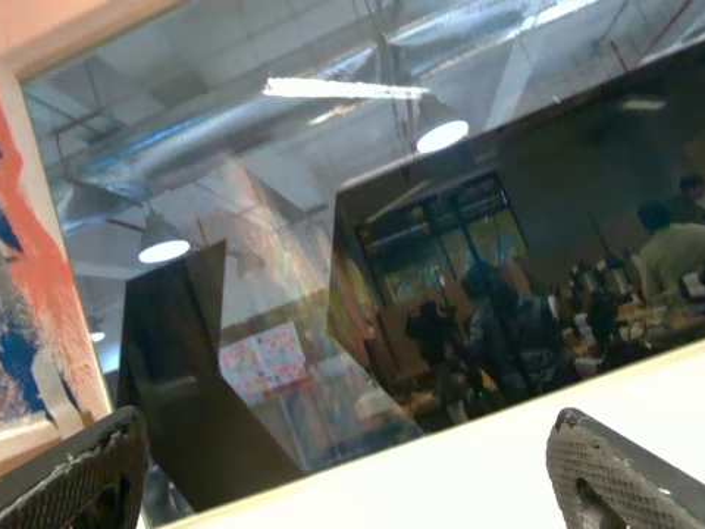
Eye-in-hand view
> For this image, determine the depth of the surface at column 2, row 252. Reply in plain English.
Maybe 0.742m.
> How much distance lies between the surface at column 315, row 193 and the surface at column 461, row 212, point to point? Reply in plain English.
Looks like 0.259m.
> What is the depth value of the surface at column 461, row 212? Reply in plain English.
That's 0.814m.
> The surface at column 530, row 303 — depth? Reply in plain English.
Approximately 0.780m.
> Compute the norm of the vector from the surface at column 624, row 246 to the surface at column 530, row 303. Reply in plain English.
Around 0.174m, point to point.
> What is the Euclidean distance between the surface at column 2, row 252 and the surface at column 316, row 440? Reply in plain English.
Just about 0.592m.
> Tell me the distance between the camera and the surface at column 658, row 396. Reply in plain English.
Around 0.639m.
